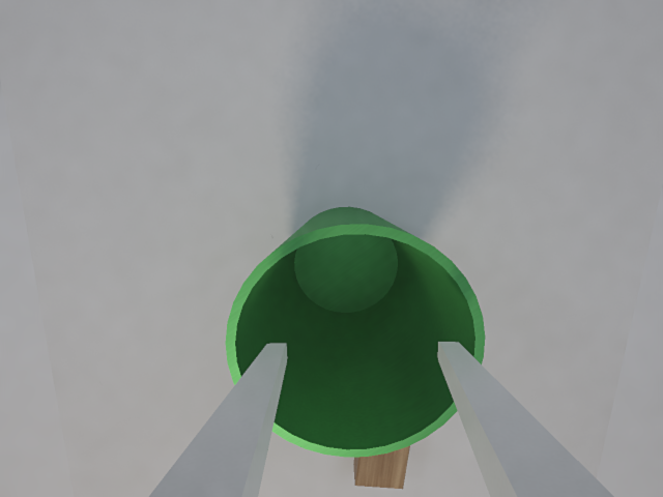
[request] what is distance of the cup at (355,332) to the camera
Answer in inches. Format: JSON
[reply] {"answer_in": 8.2}
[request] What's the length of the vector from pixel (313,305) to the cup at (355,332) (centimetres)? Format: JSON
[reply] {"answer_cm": 2.6}
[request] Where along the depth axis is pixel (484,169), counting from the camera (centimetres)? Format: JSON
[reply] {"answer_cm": 21.0}
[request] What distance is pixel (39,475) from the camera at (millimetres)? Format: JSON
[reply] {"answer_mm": 259}
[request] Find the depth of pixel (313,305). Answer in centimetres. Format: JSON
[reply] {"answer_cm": 22.1}
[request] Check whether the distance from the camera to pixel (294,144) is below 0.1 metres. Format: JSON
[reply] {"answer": false}
